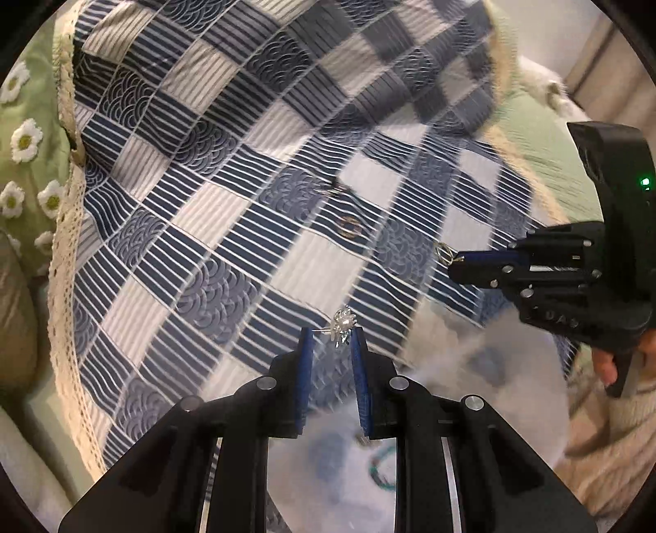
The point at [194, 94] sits 213mm from the camera.
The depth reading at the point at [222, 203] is 263mm.
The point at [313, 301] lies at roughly 230mm from the camera.
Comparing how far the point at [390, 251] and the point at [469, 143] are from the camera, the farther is the point at [469, 143].
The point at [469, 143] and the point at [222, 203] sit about 425mm from each other.
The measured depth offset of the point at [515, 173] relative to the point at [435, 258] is 58mm.
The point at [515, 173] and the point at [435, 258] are 264mm apart.
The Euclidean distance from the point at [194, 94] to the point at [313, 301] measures 279mm.
